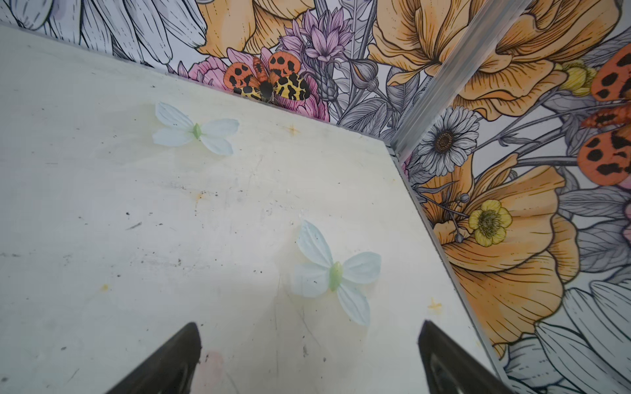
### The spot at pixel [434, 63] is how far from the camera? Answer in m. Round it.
Around 0.41 m.

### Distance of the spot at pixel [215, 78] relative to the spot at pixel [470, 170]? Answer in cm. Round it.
Around 46 cm.

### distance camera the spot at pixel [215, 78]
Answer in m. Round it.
Around 0.39 m.

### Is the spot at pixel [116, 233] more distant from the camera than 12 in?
No.

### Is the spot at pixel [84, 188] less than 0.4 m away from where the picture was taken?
Yes.

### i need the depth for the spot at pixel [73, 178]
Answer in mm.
Around 197 mm.

